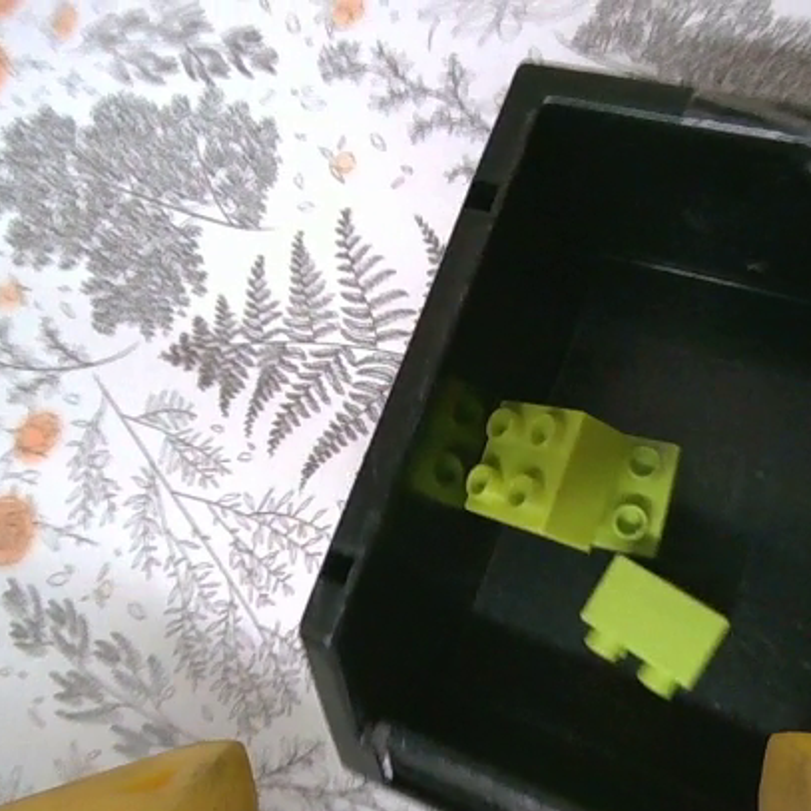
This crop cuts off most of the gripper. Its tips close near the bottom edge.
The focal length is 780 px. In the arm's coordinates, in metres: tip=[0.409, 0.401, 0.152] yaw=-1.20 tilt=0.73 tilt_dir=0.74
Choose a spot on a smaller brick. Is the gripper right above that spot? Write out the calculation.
Smaller brick: at (656, 622)
Where the gripper would land: (649, 706)
Offset right in the picture ~ 0.007 m
Offset up in the picture ~ 0.022 m
Picture right, in the arm's axes = (cos(yaw), sin(yaw)) = (cos(-1.20), sin(-1.20)) = (0.362, -0.932)
Picture up, in the arm's axes = (-sin(yaw), cos(yaw)) = (0.932, 0.362)
Move = offset right * picture right + offset up * picture up = 0.007 * (0.362, -0.932) + 0.022 * (0.932, 0.362) = (0.023, 0.001) m
Goal = tip + move = (0.409, 0.401) + (0.023, 0.001) = (0.432, 0.402) m
Distance to move = sqrt(0.023**2 + 0.001**2) = 0.023 m
Lined up (within 0.02 m)? 0.023 >= 0.02, so no
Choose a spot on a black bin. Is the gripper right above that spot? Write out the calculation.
Black bin: at (379, 598)
Where the gripper would land: (649, 706)
Offset right in the picture ~ -0.052 m
Offset up in the picture ~ 0.028 m
Picture right, in the arm's axes = (cos(yaw), sin(yaw)) = (cos(-1.20), sin(-1.20)) = (0.362, -0.932)
Picture up, in the arm's axes = (-sin(yaw), cos(yaw)) = (0.932, 0.362)
Move = offset right * picture right + offset up * picture up = -0.052 * (0.362, -0.932) + 0.028 * (0.932, 0.362) = (0.007, 0.059) m
Goal = tip + move = (0.409, 0.401) + (0.007, 0.059) = (0.416, 0.460) m
Distance to move = sqrt(0.007**2 + 0.059**2) = 0.059 m
Lined up (within 0.02 m)? 0.059 >= 0.02, so no
